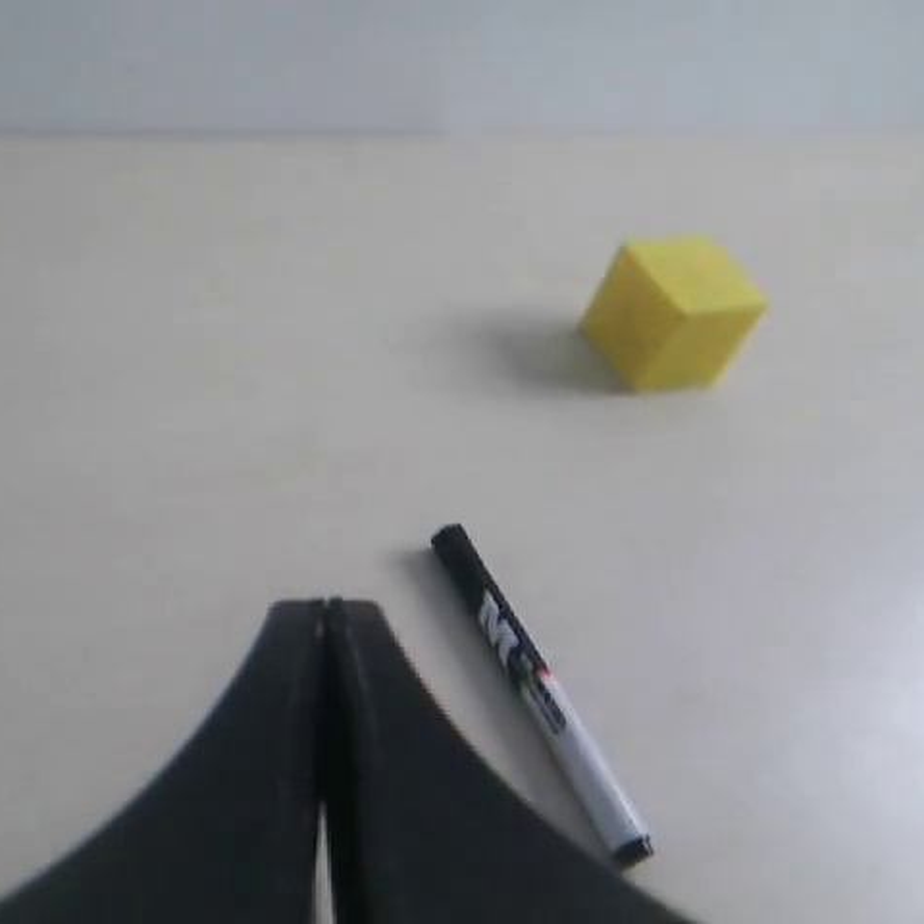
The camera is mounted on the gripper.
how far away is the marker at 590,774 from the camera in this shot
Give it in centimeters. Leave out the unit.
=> 34.8
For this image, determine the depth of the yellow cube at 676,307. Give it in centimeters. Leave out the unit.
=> 49.0
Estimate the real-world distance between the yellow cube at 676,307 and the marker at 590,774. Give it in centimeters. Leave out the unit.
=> 24.9
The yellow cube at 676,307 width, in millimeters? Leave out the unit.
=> 81
